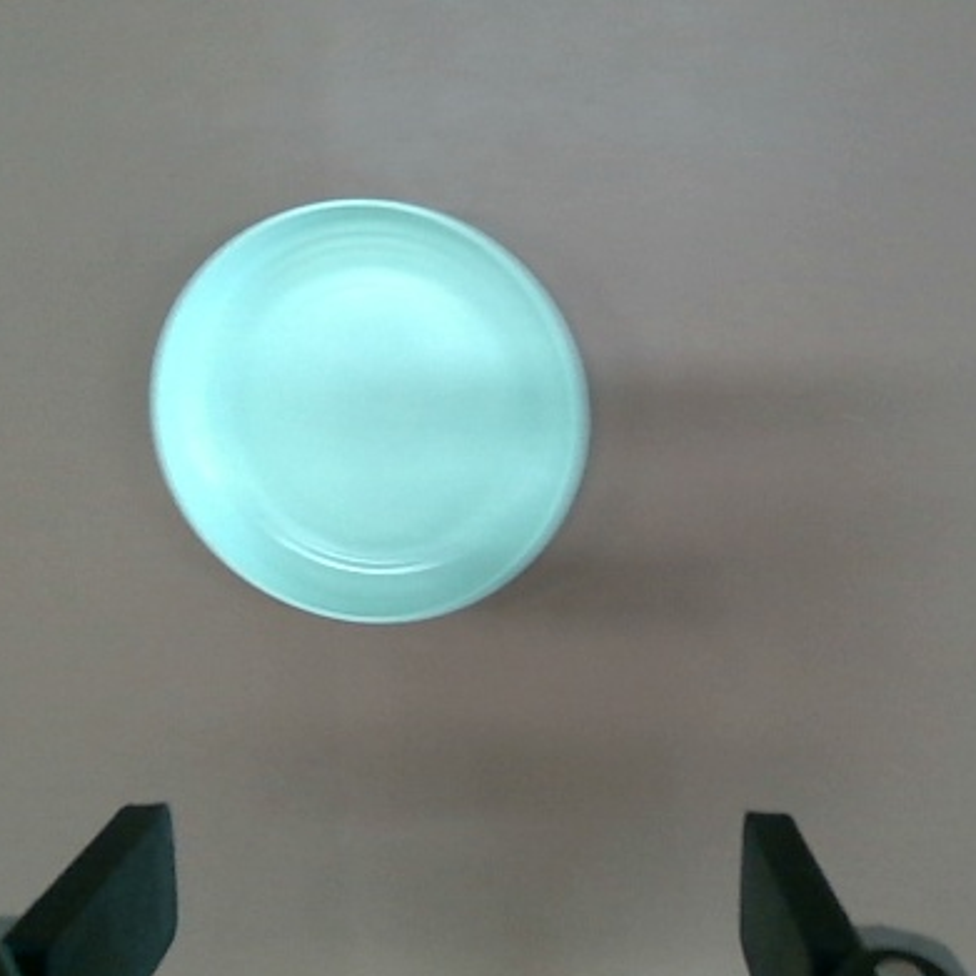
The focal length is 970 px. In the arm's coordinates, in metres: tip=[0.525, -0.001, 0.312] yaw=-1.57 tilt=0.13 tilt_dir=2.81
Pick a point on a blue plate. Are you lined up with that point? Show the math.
Blue plate: pixel (370, 408)
Spot straight below the gripper: (527, 455)
Offset right in the picture ≈ -0.075 m
Offset up in the picture ≈ 0.022 m
Picture right, in the arm's axes = (cos(yaw), sin(yaw)) = (cos(-1.57), sin(-1.57)) = (0.001, -1.000)
Picture up, in the arm's axes = (-sin(yaw), cos(yaw)) = (1.000, 0.001)
Move = offset right * picture right + offset up * picture up = -0.075 * (0.001, -1.000) + 0.022 * (1.000, 0.001) = (0.022, 0.075) m
Target = tip + move = (0.525, -0.001) + (0.022, 0.075) = (0.547, 0.074) m
Length of the move = sqrt(0.022^2 + 0.075^2) = 0.078 m
Lined up (within 0.02 m)? 0.078 >= 0.02, so no
